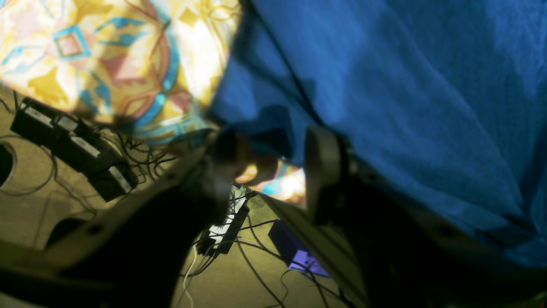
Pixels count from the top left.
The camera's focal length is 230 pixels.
Looking through the camera, the surface at x=210, y=128 is about 13.1 cm away.
Compared with the surface at x=330, y=168, the surface at x=186, y=84 is farther from the lens by 4.1 cm.
The camera's distance to the surface at x=107, y=63 comes out to 11.1 cm.
The direct distance between the surface at x=210, y=128 and the surface at x=186, y=84 works out to 2.7 cm.
The camera is separated from the surface at x=198, y=294 by 99.8 cm.
From the viewpoint of this photo, the surface at x=266, y=30 is 12.5 cm away.
